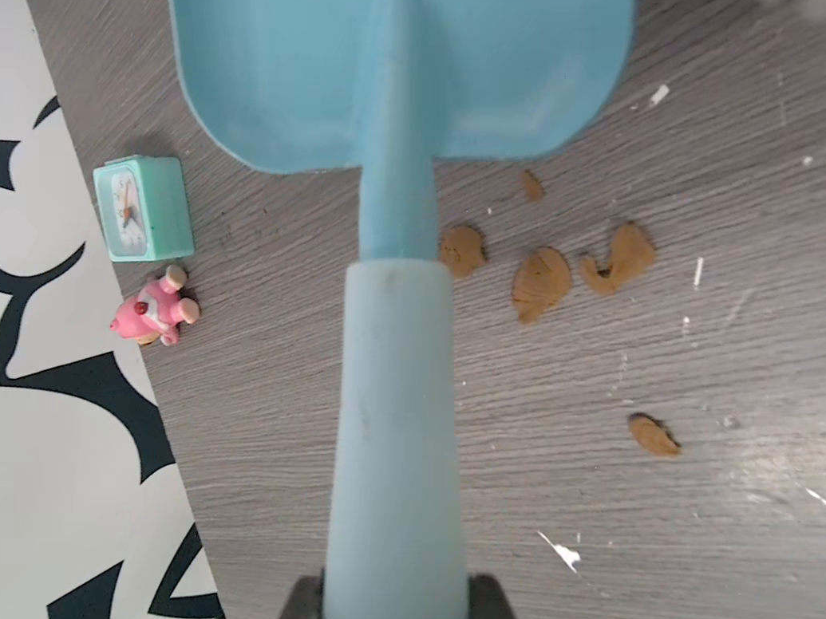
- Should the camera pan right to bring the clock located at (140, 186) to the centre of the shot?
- no
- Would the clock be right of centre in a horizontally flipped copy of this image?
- yes
